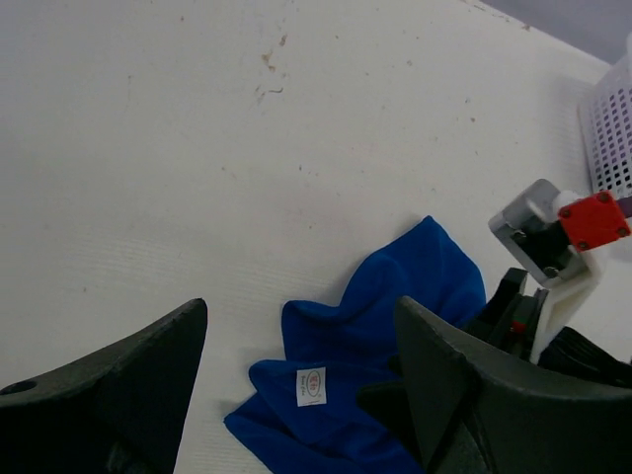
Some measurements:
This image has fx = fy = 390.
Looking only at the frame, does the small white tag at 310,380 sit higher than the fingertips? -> No.
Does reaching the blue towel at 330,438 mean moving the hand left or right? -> Going by the photo, right.
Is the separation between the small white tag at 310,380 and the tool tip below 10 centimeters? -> no
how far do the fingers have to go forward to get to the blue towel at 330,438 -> That'd be 1.2 centimeters.
